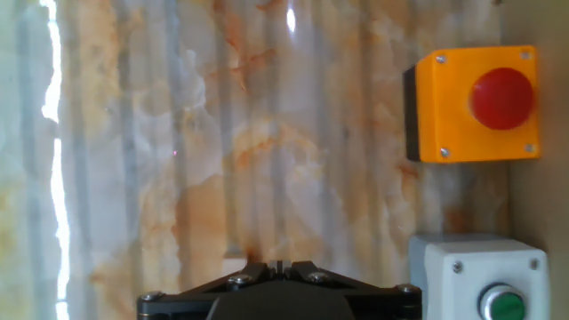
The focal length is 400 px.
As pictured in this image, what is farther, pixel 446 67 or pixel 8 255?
pixel 8 255

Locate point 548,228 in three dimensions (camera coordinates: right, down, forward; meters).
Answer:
(0.178, 0.049, 0.276)

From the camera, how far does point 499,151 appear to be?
0.29 metres

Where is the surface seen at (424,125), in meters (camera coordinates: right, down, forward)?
(0.104, -0.023, 0.306)

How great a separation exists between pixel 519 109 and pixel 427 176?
105mm

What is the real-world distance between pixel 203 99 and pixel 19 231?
0.20 metres

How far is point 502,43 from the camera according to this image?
0.35 meters

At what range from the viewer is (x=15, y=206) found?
34.7 centimetres

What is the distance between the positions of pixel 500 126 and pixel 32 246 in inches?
15.12

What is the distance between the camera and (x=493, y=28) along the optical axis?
1.150 ft

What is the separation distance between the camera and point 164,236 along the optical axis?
352 mm

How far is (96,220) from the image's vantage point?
1.148 feet

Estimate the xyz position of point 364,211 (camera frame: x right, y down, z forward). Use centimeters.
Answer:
(6.8, 4.9, 35.6)

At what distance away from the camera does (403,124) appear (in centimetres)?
35.3

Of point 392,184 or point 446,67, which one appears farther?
point 392,184

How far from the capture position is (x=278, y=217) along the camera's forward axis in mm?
354

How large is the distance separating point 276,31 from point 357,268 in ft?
0.72

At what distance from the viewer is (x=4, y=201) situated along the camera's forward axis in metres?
0.35

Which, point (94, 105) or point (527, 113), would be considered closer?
point (527, 113)

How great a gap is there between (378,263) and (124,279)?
22.3 cm

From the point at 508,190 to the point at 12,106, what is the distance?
431mm
